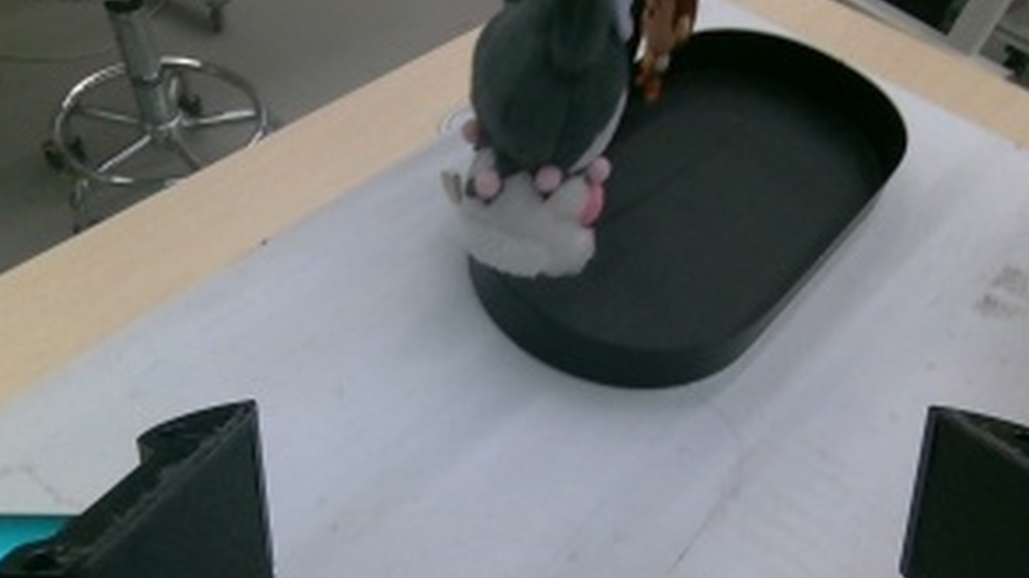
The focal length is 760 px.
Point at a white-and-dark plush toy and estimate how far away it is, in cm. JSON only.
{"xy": [551, 68], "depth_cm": 26.9}
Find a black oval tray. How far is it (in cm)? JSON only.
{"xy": [754, 159], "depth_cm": 44.5}
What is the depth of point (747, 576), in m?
0.29
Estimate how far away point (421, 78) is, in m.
0.49
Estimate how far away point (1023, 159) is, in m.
0.48
